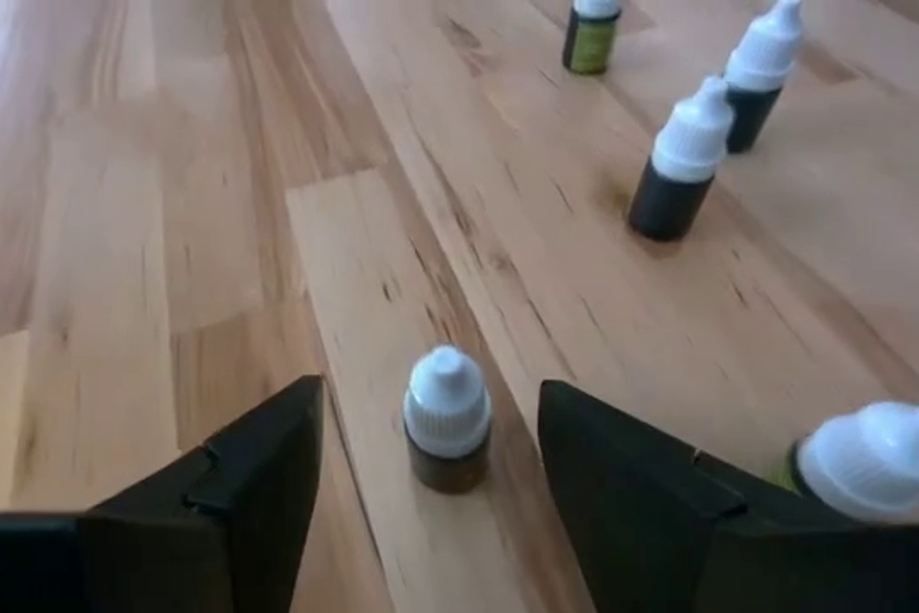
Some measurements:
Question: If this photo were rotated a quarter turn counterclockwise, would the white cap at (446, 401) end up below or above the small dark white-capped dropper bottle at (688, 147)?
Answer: Below.

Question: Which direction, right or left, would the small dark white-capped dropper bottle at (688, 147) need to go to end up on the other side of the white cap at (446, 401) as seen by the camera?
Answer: Left.

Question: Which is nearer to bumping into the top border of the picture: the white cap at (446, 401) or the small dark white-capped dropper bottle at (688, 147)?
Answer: The small dark white-capped dropper bottle.

